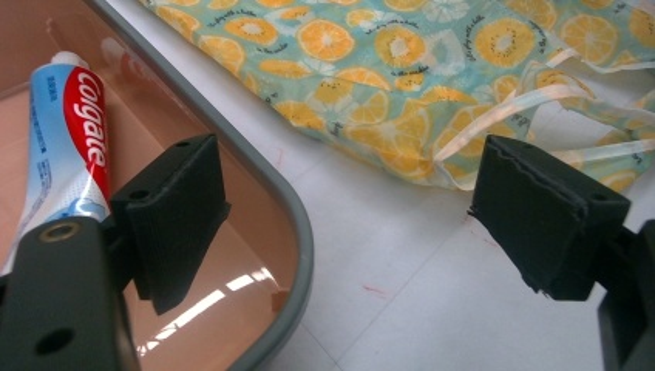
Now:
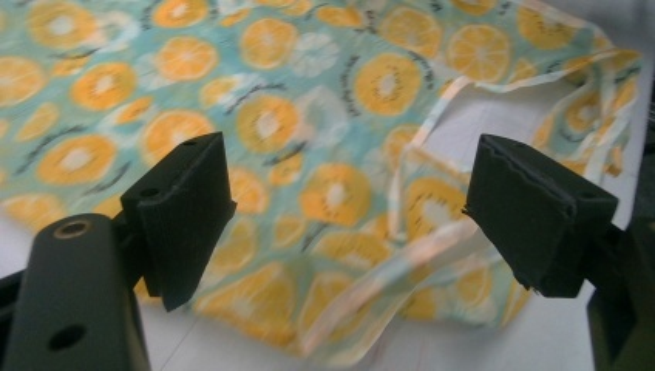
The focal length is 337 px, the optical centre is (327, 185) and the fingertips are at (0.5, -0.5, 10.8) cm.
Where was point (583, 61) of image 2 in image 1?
out of view
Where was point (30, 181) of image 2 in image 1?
[220, 31]
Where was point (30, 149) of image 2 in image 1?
[218, 15]
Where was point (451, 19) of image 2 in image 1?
[570, 6]
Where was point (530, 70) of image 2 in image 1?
[632, 60]
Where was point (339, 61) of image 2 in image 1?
[467, 15]
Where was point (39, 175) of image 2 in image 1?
[227, 29]
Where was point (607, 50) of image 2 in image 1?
out of view
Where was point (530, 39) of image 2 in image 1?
[638, 36]
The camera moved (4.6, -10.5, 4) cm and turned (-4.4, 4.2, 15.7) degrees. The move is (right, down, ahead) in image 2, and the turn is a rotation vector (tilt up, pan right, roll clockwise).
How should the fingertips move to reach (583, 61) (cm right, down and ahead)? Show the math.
Match in image 1: out of view, so can't triangulate
Depth by eye: about 24.6 cm
Right of the camera: about 18.9 cm
Down from the camera: about -9.2 cm
From the fingertips = (right, down, depth) - fingertips = (18.9, -9.2, 24.6) - (0.5, -0.5, 10.8) = (18.4, -8.7, 13.8) cm
Would closing now pinch that exact spot? no
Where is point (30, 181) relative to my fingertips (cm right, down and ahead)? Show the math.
Match in image 1: (220, 31)
Lens distortion: small
Corrected for the turn = (220, 31) rotated by (4.4, -4.2, -15.7) degrees = (143, 35)
Parallax in y = 35 - 181 = -146 px
Pixels from centre = 35 - 185 = -150 px
Depth = (focal length * move down - pixels from centre * move ahead) / parallax = (337 * (-10.5) - (-150) * 4) / (-146) = (-3538.5 - (-600)) / (-146) = -2938.5 / (-146) = 20.1 cm
Right of the camera: about -18.0 cm
Down from the camera: about -0.3 cm
From the fingertips = (right, down, depth) - fingertips = (-18.0, -0.3, 20.1) - (0.5, -0.5, 10.8) = (-18.5, 0.2, 9.3) cm
Would closing now pinch that exact spot? no
